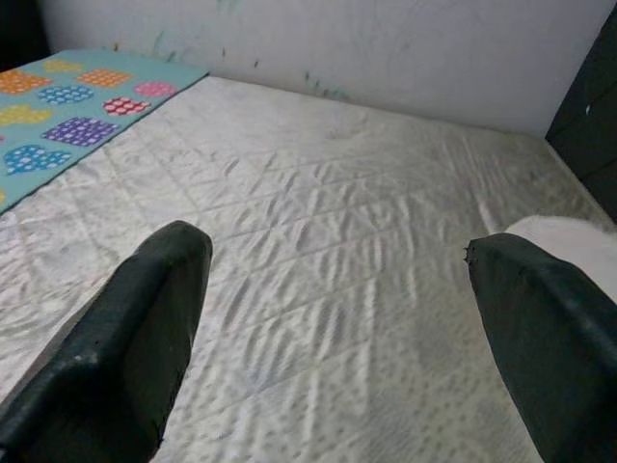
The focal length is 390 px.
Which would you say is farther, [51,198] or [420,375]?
[51,198]

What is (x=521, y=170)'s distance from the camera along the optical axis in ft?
3.613

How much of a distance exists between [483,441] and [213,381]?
0.335 m

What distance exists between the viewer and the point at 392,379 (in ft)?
1.716

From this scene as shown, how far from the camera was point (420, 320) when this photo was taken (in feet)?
2.014

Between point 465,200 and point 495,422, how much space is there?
0.552 metres

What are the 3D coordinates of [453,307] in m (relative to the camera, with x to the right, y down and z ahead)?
(0.236, 0.134, 0.649)

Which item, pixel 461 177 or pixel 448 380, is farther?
pixel 461 177

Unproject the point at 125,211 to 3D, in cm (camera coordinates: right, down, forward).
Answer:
(-34.2, -2.7, 72.6)

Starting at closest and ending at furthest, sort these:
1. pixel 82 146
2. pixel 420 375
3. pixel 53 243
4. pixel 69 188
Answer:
pixel 420 375, pixel 53 243, pixel 69 188, pixel 82 146

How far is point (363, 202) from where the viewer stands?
0.861m

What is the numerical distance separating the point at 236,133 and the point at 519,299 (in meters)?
1.025

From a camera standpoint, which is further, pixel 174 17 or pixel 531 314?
pixel 174 17

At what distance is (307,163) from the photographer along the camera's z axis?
0.964 metres

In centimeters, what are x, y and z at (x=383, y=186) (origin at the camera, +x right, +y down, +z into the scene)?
(17.1, -9.3, 92.8)

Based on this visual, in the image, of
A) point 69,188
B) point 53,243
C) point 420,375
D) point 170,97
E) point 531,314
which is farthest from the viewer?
point 170,97

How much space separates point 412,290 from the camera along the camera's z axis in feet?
2.174

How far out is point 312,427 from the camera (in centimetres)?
45.6

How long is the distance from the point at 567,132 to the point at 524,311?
135.0cm

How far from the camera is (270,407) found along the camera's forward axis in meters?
0.468

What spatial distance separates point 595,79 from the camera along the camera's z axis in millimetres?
1106

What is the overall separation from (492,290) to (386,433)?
0.440 metres

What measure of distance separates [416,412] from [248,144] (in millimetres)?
734
